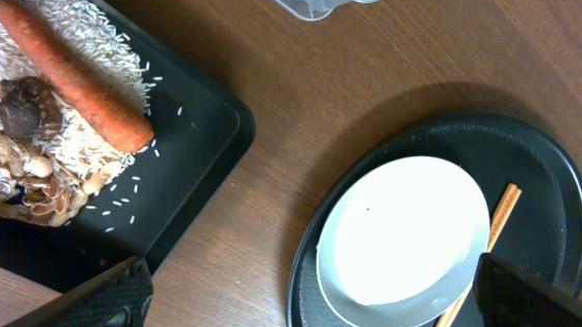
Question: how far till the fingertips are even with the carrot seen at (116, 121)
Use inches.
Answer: Around 5.6 in

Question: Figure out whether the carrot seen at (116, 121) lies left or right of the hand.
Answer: Left

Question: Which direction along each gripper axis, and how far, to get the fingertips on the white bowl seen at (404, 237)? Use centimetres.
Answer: 9.2 cm to the right / 15.4 cm down / 20.1 cm forward

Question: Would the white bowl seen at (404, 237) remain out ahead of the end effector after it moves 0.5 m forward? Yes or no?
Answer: No

